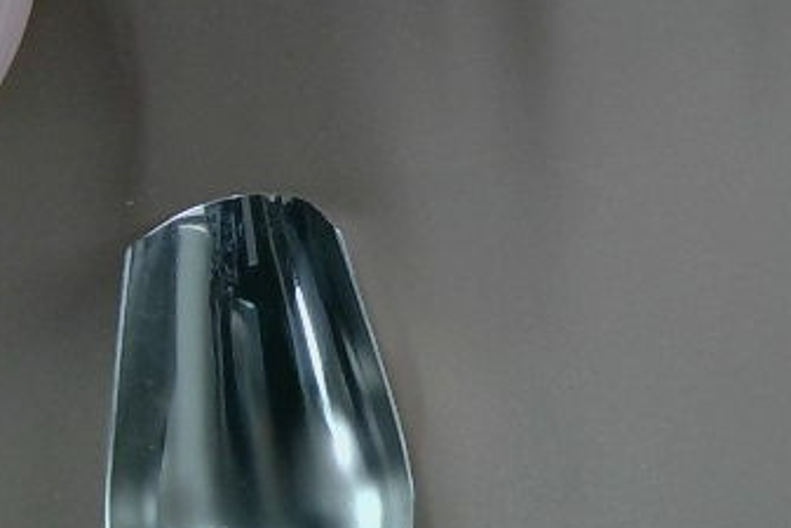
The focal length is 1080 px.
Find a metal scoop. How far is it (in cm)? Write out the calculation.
Pixel: (257, 517)
Edge pixels: (106, 518), (411, 518)
Size in the image = 411 - 106 = 305 px
Actual size ≈ 9.6 cm
Distance from the camera = focal length * actual size / size in the image = 1080 * 9.6 / 305 = 34.0 cm
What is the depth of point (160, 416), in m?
0.342
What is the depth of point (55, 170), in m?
0.361
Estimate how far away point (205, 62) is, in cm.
35.6
